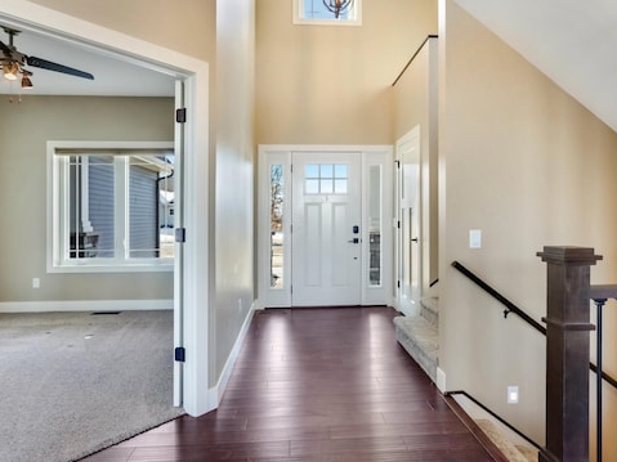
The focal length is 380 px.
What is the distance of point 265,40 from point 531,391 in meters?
4.97

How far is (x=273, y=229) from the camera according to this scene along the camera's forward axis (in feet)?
17.2

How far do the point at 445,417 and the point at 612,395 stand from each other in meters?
1.49

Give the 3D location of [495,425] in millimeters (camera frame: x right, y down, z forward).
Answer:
(1270, 1322, 2585)

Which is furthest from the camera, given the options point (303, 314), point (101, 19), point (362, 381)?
point (303, 314)

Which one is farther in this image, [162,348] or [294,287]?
[294,287]

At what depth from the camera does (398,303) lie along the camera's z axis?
5009 millimetres

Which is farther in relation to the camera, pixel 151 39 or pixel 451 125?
pixel 451 125

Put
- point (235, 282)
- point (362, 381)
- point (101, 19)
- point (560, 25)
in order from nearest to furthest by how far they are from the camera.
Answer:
point (101, 19)
point (560, 25)
point (362, 381)
point (235, 282)

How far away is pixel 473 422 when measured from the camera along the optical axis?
2298 mm

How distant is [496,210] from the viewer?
2.67 meters

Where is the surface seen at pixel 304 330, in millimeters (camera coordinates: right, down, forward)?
(-41, 1096, 4219)

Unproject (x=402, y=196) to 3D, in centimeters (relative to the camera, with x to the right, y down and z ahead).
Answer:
(120, -44, 484)

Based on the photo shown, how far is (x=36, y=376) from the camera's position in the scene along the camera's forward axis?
2936 millimetres

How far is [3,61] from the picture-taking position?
3202 millimetres

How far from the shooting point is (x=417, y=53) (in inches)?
159

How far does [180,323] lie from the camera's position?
2.41 meters

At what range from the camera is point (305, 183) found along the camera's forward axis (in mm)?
5254

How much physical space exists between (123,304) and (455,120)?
457 centimetres

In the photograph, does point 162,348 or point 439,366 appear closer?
point 439,366

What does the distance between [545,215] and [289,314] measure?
318 centimetres

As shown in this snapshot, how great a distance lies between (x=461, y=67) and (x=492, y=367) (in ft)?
6.93

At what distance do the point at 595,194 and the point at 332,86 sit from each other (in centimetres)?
348
